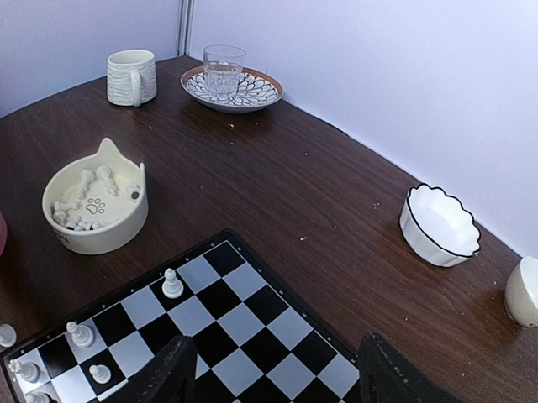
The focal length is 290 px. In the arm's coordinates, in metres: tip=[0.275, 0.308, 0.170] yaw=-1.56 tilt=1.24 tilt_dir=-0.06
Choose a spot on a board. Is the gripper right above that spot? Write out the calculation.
Board: pixel (266, 348)
Going straight down, the gripper lands at: (243, 398)
Error right in the image: about 0.018 m
Error up in the image: about 0.046 m
Image right, in the arm's axes = (cos(yaw), sin(yaw)) = (cos(-1.56), sin(-1.56)) = (0.011, -1.000)
Image up, in the arm's axes = (-sin(yaw), cos(yaw)) = (1.000, 0.011)
Move = error right * image right + error up * image up = 0.018 * (0.011, -1.000) + 0.046 * (1.000, 0.011) = (0.046, -0.017) m
Goal = tip + move = (0.275, 0.308) + (0.046, -0.017) = (0.321, 0.291) m
Length of the move = sqrt(0.046^2 + (-0.017)^2) = 0.049 m
Lined up (within 0.02 m)? 0.049 >= 0.02, so no
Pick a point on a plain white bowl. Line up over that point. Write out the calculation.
Plain white bowl: pixel (440, 230)
Going straight down, the gripper lands at: (243, 398)
Error right in the image: about 0.295 m
Error up in the image: about 0.225 m
Image right, in the arm's axes = (cos(yaw), sin(yaw)) = (cos(-1.56), sin(-1.56)) = (0.011, -1.000)
Image up, in the arm's axes = (-sin(yaw), cos(yaw)) = (1.000, 0.011)
Move = error right * image right + error up * image up = 0.295 * (0.011, -1.000) + 0.225 * (1.000, 0.011) = (0.228, -0.293) m
Goal = tip + move = (0.275, 0.308) + (0.228, -0.293) = (0.503, 0.015) m
Length of the move = sqrt(0.228^2 + (-0.293)^2) = 0.371 m
Already lined up (within 0.02 m)? 0.371 >= 0.02, so no
